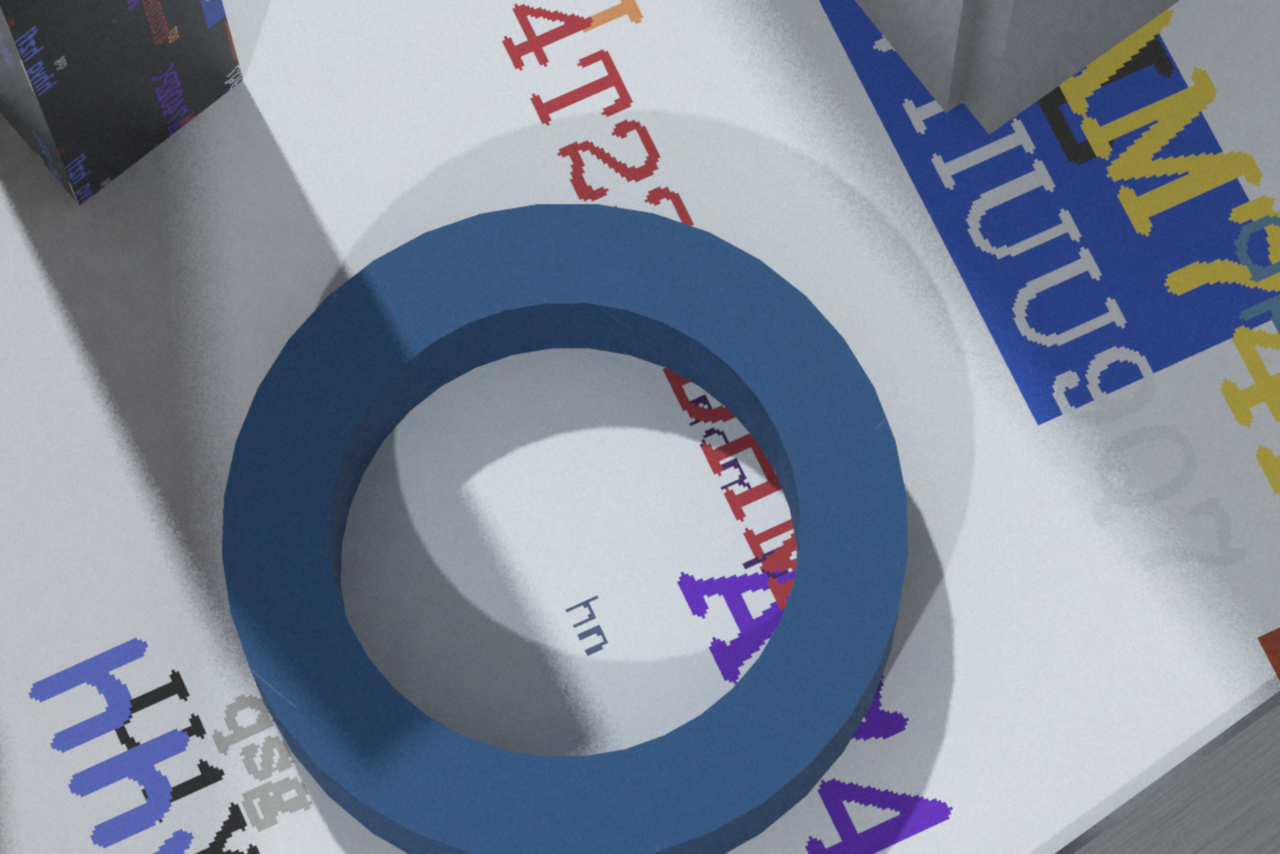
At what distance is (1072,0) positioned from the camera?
70.8 cm

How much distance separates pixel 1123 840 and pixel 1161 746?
0.91 inches

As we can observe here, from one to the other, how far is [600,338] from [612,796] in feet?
0.275

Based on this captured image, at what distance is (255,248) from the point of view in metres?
0.739

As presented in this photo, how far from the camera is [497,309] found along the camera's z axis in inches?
27.94

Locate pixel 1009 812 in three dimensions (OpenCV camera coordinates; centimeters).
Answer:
(6.0, 6.3, 70.9)

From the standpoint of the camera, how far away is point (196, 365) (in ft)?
2.404

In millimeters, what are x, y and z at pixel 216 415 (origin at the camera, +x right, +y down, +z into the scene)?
(-71, -2, 730)

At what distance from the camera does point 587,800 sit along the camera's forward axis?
68.6 centimetres

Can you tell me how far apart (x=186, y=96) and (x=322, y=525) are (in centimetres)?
8.4

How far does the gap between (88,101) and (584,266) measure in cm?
8.5

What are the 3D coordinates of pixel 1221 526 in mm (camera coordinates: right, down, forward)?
(97, 17, 722)

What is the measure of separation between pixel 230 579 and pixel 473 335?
5.8cm

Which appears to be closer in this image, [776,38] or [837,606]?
[837,606]

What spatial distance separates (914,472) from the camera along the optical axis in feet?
2.381

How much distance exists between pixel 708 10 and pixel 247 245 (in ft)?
0.294

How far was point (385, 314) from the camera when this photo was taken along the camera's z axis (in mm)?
710

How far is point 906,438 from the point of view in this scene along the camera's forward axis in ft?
2.387

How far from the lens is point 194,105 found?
741mm
